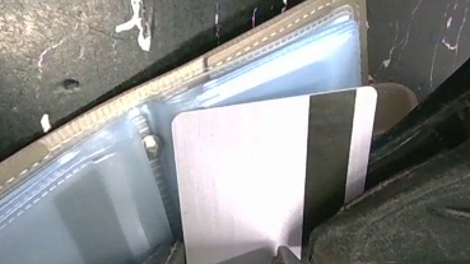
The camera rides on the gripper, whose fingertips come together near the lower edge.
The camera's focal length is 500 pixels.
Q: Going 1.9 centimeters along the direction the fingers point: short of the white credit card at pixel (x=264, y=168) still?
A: no
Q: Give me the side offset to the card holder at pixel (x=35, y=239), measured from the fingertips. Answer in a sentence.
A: With respect to the gripper tips, the lateral displacement of the card holder at pixel (x=35, y=239) is 43 millimeters left.
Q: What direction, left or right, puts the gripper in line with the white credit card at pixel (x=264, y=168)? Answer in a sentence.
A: To grasp the white credit card at pixel (x=264, y=168), the jaws have to slide right.
